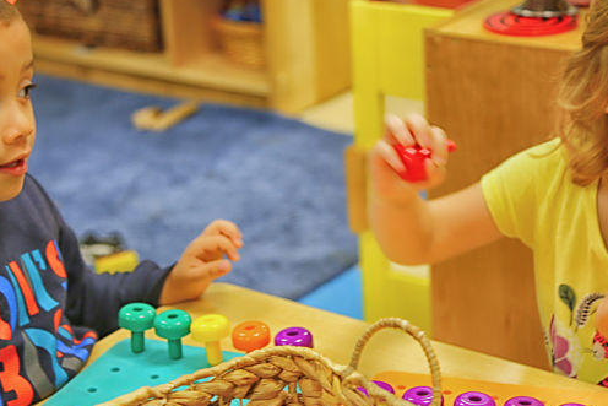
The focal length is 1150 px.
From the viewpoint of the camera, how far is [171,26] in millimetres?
3250

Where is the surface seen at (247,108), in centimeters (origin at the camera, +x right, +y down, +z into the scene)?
(-16, -26, 321)

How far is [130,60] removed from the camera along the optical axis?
338 centimetres

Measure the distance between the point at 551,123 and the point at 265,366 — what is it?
2.40 ft

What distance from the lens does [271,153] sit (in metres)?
2.91

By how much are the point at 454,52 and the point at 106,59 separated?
6.83 feet

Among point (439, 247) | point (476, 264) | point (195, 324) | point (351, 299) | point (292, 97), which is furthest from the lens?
point (292, 97)

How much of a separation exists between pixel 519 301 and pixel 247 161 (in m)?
1.42

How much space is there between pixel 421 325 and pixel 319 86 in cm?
134

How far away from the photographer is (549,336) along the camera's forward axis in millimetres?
1244

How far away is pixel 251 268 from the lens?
2.38 m

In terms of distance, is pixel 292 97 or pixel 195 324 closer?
pixel 195 324

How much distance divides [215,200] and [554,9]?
1.31 meters

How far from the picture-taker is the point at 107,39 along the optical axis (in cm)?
346

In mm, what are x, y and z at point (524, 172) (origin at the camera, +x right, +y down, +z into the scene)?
(237, -33, 1240)

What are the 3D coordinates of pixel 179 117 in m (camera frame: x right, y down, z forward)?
(-0.34, -0.24, 3.15)

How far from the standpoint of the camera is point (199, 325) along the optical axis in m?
1.02

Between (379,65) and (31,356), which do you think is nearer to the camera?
(31,356)

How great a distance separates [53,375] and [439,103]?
72 centimetres

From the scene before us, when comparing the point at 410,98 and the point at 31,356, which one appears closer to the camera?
the point at 31,356

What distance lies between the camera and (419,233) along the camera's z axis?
1.24 metres

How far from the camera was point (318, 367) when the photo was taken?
0.83 m

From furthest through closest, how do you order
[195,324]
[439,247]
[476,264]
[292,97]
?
[292,97]
[476,264]
[439,247]
[195,324]
